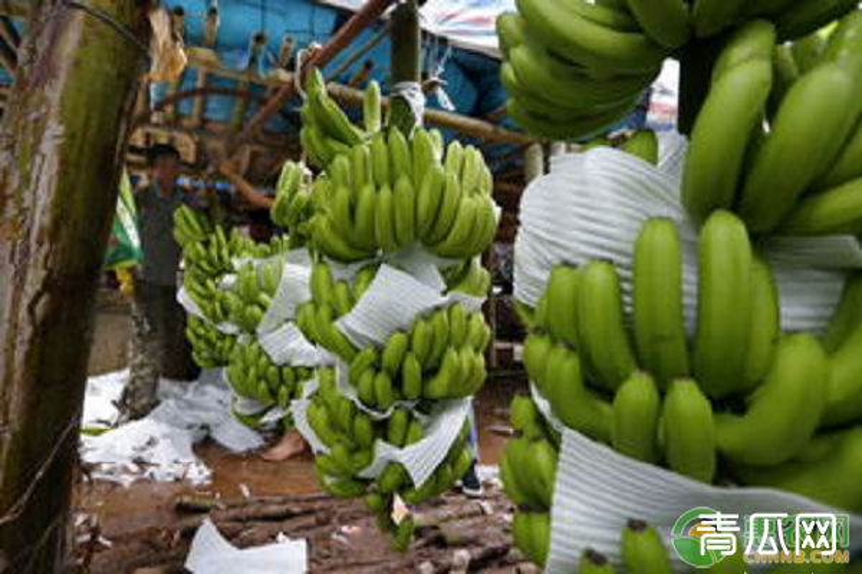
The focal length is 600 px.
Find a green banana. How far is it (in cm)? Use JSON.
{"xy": [723, 304], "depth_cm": 52.5}
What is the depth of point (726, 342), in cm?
52.2
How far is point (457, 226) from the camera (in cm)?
124.2
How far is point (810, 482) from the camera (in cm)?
53.2
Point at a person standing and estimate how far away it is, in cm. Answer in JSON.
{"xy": [157, 289], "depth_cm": 381.4}
